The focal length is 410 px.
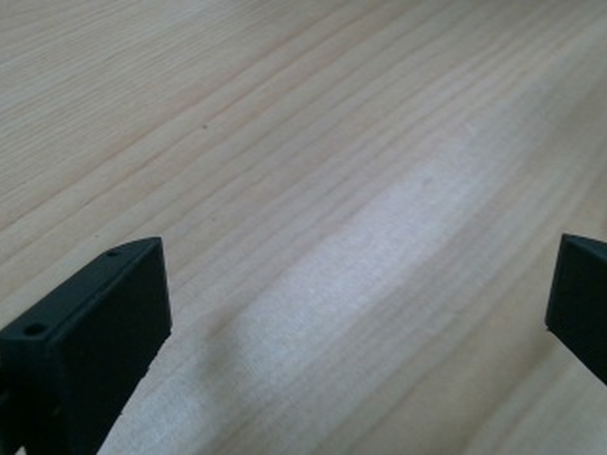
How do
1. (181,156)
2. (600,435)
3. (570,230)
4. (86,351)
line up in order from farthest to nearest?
(181,156) → (570,230) → (600,435) → (86,351)

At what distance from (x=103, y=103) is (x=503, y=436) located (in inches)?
6.81

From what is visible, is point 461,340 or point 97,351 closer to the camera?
point 97,351

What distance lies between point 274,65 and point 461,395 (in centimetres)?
13.3

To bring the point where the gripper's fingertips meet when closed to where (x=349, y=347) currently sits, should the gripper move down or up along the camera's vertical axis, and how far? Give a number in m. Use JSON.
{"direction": "down", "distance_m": 0.027}

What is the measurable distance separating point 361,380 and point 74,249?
99mm

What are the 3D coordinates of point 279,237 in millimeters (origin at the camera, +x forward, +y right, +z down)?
(132, -8, 3)

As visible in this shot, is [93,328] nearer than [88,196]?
Yes

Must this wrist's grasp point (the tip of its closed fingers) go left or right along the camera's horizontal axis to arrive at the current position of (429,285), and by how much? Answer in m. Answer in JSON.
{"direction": "right", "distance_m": 0.025}

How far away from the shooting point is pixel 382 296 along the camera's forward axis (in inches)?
4.79

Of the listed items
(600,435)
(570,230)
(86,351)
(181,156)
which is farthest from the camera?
(181,156)

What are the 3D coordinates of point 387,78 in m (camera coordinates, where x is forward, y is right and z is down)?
(0.157, 0.032, -0.057)

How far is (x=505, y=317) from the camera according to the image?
116 mm

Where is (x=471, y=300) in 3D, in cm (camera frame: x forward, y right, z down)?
(11.9, 4.9, 2.1)

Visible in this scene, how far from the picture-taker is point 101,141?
152 mm

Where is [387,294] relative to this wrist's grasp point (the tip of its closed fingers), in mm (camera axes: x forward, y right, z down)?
(9, 13, 12)

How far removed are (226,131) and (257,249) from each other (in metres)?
0.048

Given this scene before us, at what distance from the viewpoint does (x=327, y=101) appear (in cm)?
15.4

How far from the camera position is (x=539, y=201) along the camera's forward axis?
5.16 inches

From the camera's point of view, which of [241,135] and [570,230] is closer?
[570,230]

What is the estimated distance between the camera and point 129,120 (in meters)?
0.155

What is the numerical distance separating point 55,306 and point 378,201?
0.097 meters

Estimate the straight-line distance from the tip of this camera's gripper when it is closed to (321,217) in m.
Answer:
0.024

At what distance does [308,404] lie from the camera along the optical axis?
4.36 inches

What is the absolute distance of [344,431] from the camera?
107 millimetres

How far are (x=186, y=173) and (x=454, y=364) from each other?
0.105 metres

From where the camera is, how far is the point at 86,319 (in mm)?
63
